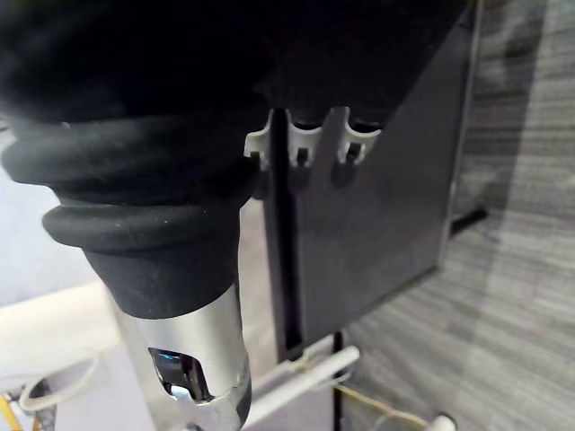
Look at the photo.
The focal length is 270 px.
[request] Give the depth of point (x=557, y=24) relative to the camera.
[reply] 45.4 centimetres
[request] Check: point (x=303, y=132) nearer than 6.4 centimetres to camera?
[reply] No
[request] How far from the camera would you say point (x=309, y=130) is?
[reply] 13.3 centimetres
[request] checking depth order, point (x=475, y=227) or point (x=231, y=389) nearer the camera?
[reply] Point (x=231, y=389)
[request] How far is point (x=45, y=351) from me, looking through this camera?
[reply] 27.0 centimetres
[request] what is distance of point (x=429, y=356) to the camera
[reply] 86.1 centimetres
